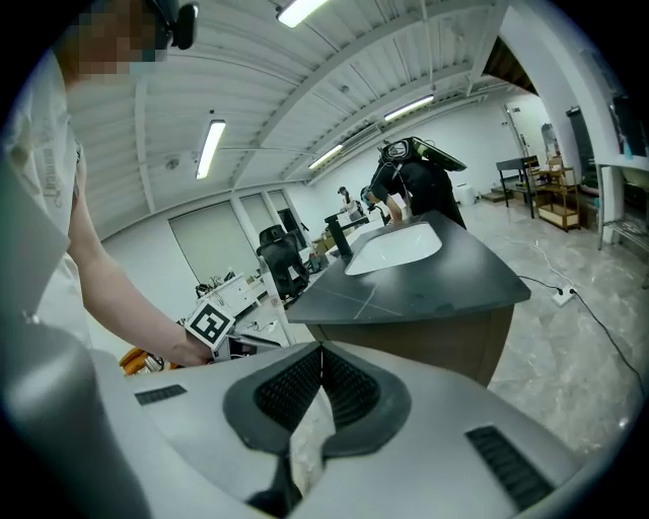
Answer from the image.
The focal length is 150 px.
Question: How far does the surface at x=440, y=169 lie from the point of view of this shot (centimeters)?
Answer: 89.2 centimeters

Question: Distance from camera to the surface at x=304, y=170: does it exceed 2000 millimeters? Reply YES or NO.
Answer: YES

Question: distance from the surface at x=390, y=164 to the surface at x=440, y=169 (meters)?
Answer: 0.398 meters

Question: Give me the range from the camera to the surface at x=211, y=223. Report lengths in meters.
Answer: 2.950 meters

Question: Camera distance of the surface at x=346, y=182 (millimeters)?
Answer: 4826 millimeters

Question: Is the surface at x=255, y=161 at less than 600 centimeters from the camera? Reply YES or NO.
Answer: YES

